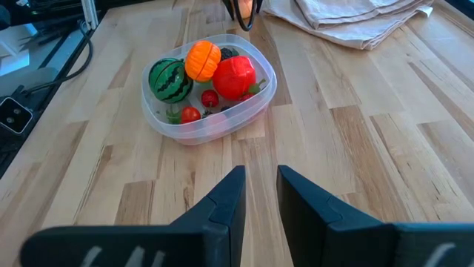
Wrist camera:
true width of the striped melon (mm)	50
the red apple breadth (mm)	56
